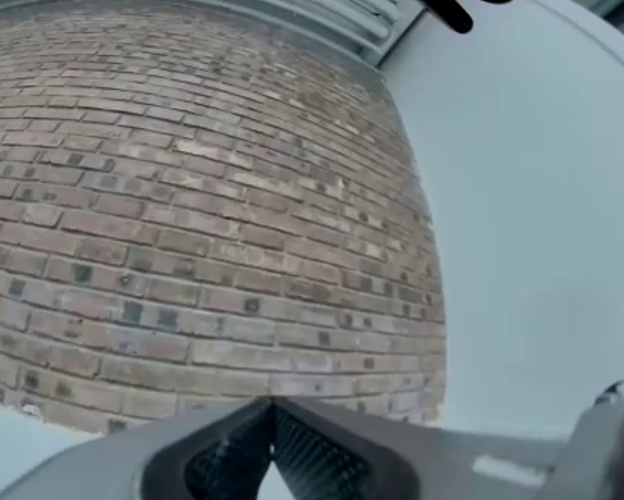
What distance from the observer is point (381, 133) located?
1.100 m

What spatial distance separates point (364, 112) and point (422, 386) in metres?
1.214

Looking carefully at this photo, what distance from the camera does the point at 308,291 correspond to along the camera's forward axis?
567 mm

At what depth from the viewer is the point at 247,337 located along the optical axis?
448 mm

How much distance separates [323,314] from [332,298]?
0.180 feet

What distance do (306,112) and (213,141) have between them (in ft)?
1.423

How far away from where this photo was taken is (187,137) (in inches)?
21.78

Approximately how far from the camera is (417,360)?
2.286ft

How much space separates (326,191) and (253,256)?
13.46 inches

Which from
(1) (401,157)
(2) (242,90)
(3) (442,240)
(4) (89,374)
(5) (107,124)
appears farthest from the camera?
(1) (401,157)

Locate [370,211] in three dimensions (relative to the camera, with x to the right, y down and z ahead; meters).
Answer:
(0.204, -0.135, 0.813)

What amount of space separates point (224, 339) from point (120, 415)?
26.1 centimetres

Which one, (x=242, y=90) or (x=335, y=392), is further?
(x=242, y=90)

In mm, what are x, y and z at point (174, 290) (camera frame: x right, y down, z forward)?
(-278, 77, 404)

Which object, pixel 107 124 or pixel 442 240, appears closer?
pixel 107 124

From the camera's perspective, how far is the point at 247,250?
52.2 centimetres

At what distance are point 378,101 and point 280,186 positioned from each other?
1.052 m

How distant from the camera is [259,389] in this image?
0.420m

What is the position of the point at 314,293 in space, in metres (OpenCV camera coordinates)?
(0.008, 0.109, 0.575)

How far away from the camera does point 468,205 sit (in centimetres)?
90.2

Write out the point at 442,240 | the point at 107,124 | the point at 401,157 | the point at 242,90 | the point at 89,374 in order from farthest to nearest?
the point at 401,157, the point at 442,240, the point at 242,90, the point at 107,124, the point at 89,374

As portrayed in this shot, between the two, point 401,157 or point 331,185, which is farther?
point 401,157

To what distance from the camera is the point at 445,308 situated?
87.0cm
